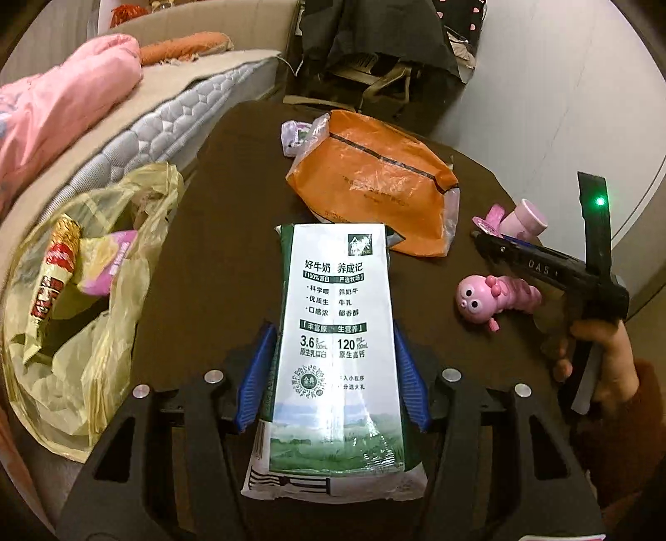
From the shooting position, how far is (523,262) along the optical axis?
0.172 m

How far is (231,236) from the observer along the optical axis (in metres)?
0.172

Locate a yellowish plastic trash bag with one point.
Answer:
(79,300)

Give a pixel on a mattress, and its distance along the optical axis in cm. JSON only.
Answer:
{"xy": [167, 125], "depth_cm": 33.8}

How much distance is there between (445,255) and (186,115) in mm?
510

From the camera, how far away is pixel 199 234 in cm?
16.5

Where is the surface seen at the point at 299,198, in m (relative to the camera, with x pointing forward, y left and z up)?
(0.214, 0.026, 0.058)

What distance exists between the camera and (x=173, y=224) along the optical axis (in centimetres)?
16.3

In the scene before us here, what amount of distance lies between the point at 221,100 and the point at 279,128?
1.185 ft

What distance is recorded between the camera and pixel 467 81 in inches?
37.13

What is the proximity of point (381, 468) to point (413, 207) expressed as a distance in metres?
0.195

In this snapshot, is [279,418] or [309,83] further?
[309,83]

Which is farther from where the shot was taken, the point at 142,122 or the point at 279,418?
the point at 142,122

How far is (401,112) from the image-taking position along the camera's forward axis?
1072 millimetres

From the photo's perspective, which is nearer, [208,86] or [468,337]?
[468,337]

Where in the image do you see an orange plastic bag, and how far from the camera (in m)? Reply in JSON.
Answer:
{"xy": [371, 183], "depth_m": 0.209}

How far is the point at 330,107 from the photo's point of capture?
853mm

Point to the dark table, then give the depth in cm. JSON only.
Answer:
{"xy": [217, 250], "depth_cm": 16.2}

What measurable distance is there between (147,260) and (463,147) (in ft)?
4.361

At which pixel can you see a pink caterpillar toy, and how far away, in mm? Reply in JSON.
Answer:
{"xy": [495, 296], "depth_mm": 175}

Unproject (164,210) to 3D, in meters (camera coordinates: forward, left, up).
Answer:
(0.162, 0.127, 0.042)

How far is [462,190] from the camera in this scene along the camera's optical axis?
0.330m
